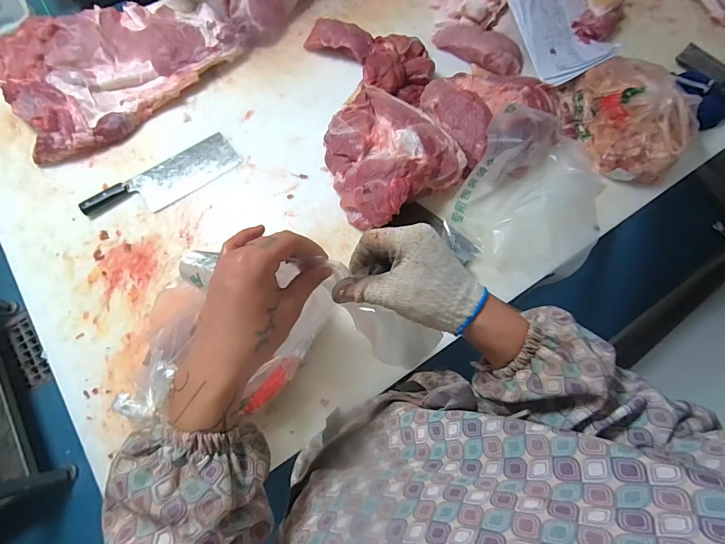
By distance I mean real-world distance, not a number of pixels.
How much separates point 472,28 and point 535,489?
1.134 meters

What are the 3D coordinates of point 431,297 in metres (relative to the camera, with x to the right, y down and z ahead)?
(0.061, 0.022, 0.340)

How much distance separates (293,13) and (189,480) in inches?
45.43

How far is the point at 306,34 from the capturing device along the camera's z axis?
1.026 meters

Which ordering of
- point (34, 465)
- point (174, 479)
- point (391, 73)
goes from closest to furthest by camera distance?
point (174, 479) < point (391, 73) < point (34, 465)

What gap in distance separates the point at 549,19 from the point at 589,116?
34.6cm

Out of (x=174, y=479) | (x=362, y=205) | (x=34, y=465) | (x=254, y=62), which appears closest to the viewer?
(x=174, y=479)

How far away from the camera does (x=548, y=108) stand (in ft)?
2.864

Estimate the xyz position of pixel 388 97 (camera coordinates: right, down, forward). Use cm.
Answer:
(5.9, -38.8, 85.6)

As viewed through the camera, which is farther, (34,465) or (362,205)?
(34,465)

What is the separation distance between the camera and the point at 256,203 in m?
0.866

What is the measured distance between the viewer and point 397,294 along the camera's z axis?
348 millimetres

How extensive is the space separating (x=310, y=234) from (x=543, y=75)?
729 mm

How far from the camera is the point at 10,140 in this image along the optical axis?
914mm

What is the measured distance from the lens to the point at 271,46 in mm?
1011

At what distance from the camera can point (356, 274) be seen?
1.193 ft

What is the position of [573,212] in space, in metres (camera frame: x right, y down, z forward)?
(0.468, -0.132, 0.852)

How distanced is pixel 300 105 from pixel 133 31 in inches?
19.54

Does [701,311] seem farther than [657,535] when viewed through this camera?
Yes

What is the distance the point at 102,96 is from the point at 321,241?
0.647 metres

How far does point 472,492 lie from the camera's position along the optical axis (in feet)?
0.854

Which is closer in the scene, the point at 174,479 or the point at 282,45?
the point at 174,479

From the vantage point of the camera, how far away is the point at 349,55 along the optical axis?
100.4cm
